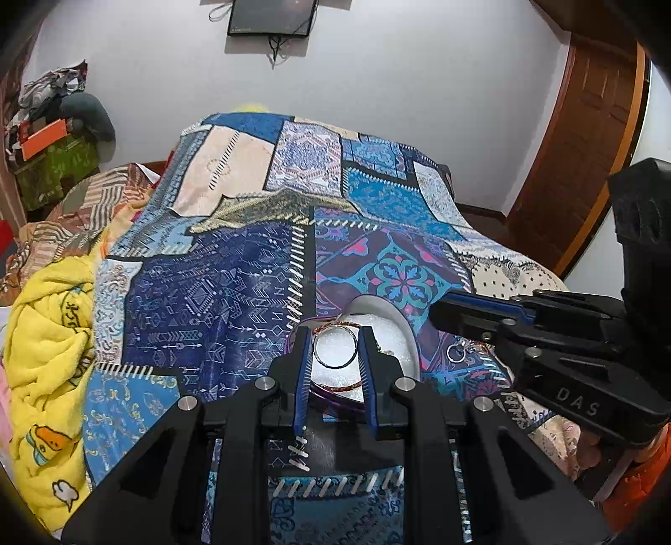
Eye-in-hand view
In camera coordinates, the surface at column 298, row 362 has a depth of 9.1 centimetres.
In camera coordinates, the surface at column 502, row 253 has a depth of 38.8 centimetres.
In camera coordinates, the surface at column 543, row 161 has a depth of 141.4 centimetres.
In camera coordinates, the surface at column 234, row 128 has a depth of 53.0 centimetres.
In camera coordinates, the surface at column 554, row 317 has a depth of 11.2 centimetres.
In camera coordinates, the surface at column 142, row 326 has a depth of 19.6 centimetres.
